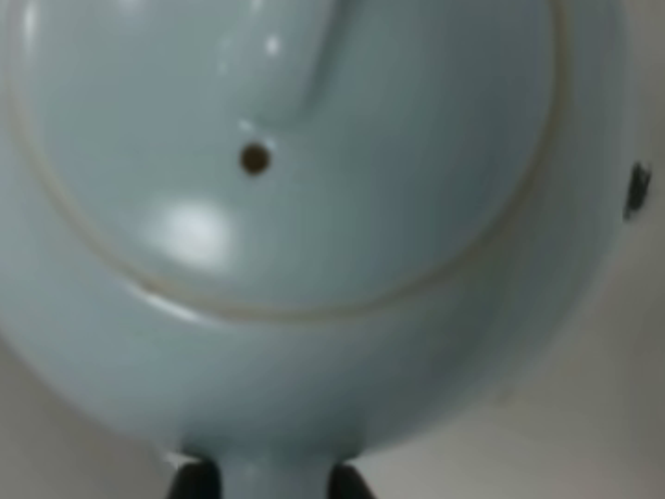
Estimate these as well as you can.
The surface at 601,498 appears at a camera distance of 0.240 metres.
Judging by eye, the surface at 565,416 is 0.235 metres from the camera.
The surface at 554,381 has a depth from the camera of 0.232 metres.
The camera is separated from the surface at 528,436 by 0.245 metres.
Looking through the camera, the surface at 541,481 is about 0.250 metres away.
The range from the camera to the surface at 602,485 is 0.238 metres.
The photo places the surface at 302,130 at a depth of 0.095 metres.
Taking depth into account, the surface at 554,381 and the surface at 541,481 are 0.030 metres apart.
